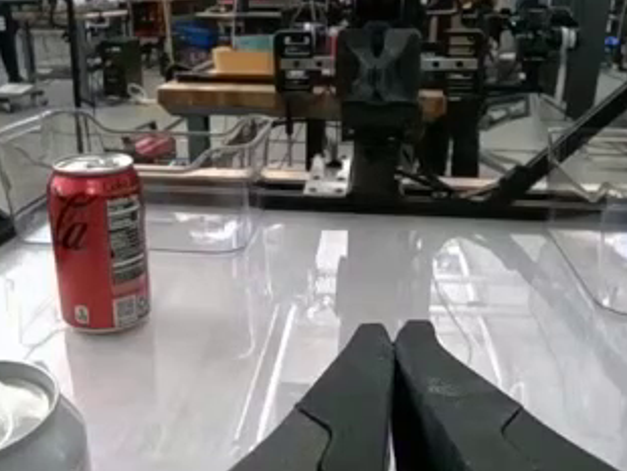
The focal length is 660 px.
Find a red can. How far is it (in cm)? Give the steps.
Location: (94, 191)
Endpoints: (92, 157), (105, 330)
Apparent size = √((105 - 92)² + (330 - 157)²) = 173 px
Real size ≈ 12.5 cm
Distance from the camera = focal length × real size / apparent size = 660 × 12.5 / 173 = 47.7 cm
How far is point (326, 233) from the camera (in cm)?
69.4
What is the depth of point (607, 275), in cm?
58.6
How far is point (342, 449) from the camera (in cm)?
6.6
